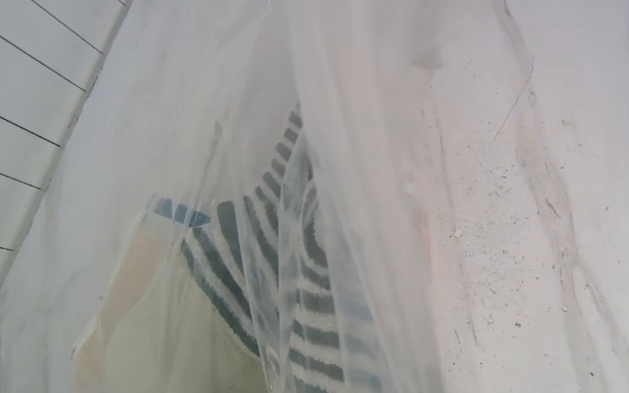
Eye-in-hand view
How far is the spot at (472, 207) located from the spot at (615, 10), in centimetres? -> Approximately 24.5 centimetres.
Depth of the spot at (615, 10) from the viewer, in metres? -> Approximately 0.376 metres.
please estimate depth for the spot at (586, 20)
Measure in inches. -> Approximately 15.2 inches.
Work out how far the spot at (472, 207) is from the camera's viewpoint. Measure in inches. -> Approximately 14.7 inches.
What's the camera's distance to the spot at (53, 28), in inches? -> Approximately 24.9 inches.
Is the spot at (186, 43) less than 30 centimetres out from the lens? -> No.
